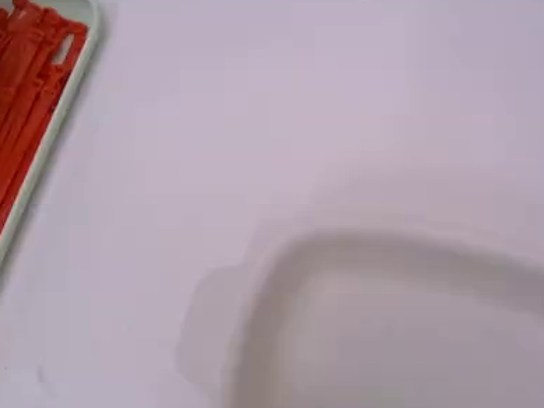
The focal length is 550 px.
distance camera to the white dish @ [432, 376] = 10.9 in
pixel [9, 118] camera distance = 14.1 in
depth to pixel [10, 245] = 13.1 in
